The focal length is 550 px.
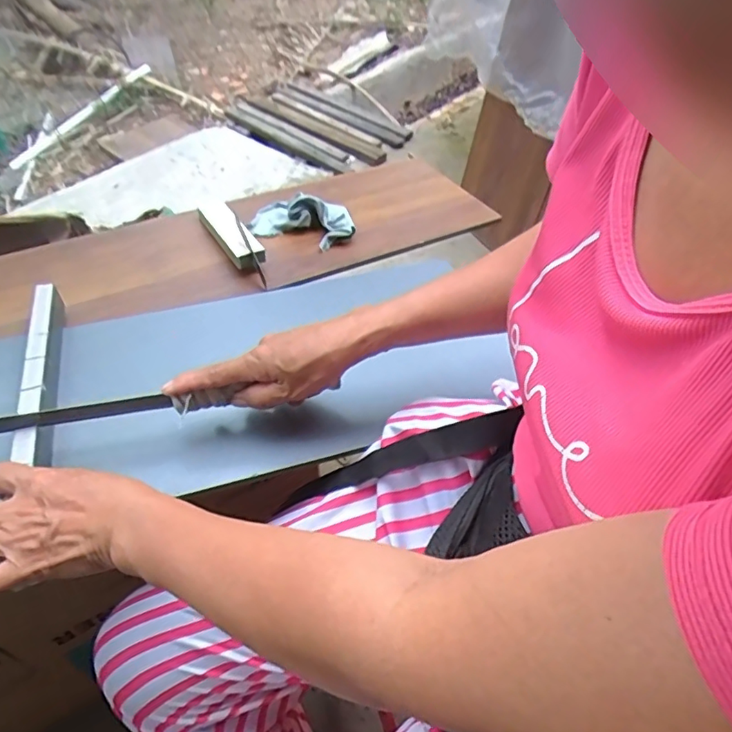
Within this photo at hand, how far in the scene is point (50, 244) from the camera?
672mm

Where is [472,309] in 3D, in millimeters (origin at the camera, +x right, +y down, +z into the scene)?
(85, -45, 438)

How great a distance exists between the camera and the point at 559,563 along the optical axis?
0.526 ft

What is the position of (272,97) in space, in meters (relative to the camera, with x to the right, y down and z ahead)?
(-0.450, -1.293, 2.635)

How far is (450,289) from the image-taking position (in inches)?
17.24

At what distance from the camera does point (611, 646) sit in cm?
13.5

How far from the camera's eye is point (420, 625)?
18.8 cm

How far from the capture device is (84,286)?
0.635 meters

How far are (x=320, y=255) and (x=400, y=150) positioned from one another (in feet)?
5.490

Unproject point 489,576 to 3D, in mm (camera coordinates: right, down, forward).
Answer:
(40, 69, 179)

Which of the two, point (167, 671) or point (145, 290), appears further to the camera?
point (145, 290)

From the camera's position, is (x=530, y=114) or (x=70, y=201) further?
(x=70, y=201)

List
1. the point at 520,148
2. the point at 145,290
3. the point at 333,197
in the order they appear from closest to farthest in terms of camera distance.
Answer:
the point at 145,290 → the point at 333,197 → the point at 520,148

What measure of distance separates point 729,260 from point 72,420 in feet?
1.448

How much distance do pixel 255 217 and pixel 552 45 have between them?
1.052 m

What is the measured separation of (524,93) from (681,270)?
1411 millimetres

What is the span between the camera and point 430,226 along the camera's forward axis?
749 mm

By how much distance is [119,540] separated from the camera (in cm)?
33.3

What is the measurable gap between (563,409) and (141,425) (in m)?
0.346

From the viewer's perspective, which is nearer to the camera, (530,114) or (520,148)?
(530,114)

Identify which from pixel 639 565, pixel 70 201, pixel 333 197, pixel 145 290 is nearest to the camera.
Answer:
pixel 639 565

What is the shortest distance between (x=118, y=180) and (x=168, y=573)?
1840 millimetres

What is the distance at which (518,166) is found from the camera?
58.45 inches
